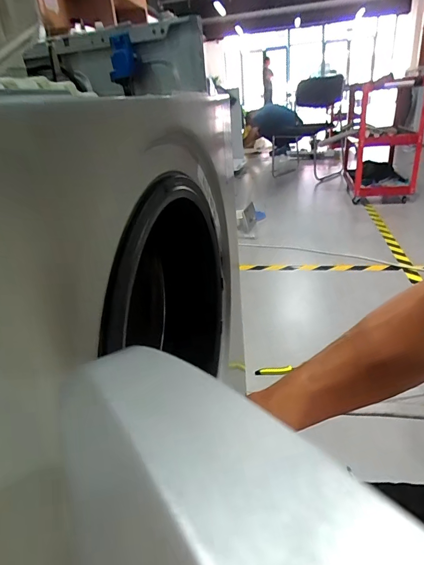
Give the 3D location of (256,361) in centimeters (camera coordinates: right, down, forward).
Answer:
(14.4, 25.7, 119.8)

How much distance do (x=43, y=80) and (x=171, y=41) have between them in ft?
0.971

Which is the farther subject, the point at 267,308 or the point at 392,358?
the point at 267,308

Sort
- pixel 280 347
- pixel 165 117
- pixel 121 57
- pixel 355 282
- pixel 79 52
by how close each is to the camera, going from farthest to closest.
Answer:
pixel 355 282, pixel 280 347, pixel 79 52, pixel 121 57, pixel 165 117

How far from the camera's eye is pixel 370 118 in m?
2.398

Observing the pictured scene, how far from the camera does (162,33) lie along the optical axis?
1.727 ft

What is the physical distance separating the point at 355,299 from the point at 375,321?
3.736ft

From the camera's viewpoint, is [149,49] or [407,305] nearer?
[407,305]

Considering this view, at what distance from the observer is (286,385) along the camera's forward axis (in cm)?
33.7

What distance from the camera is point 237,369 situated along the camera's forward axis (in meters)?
1.046

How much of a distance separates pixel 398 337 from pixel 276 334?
0.966m

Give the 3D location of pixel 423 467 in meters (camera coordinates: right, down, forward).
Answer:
(0.463, 0.406, 0.811)

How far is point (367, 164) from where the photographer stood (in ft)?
8.031

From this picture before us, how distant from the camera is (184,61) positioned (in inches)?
23.72

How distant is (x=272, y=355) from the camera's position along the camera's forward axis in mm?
1231

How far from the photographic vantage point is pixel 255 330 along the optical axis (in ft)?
4.165

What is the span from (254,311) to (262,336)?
10.3cm

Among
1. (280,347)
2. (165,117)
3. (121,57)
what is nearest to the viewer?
(165,117)

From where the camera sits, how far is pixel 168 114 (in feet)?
1.029

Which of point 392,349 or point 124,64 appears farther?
point 124,64

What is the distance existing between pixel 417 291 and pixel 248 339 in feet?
3.030

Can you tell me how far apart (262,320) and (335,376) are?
981mm

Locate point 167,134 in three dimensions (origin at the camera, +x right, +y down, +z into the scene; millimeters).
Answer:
(-39, -130, 323)
